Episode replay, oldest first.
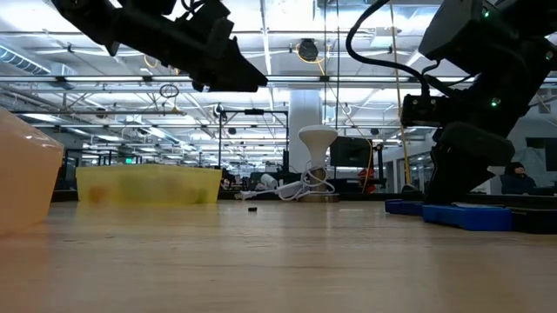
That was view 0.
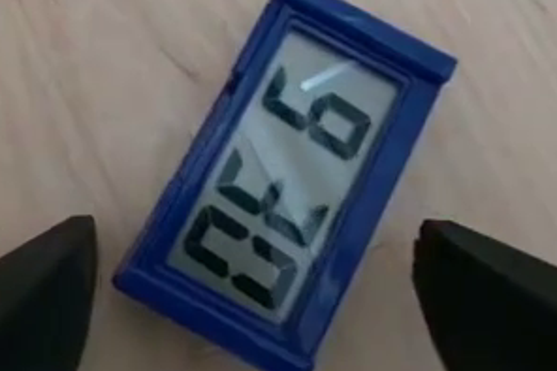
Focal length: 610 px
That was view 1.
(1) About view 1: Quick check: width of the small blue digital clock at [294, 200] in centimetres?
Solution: 3.4 cm
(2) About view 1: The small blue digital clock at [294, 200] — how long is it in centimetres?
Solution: 6.1 cm
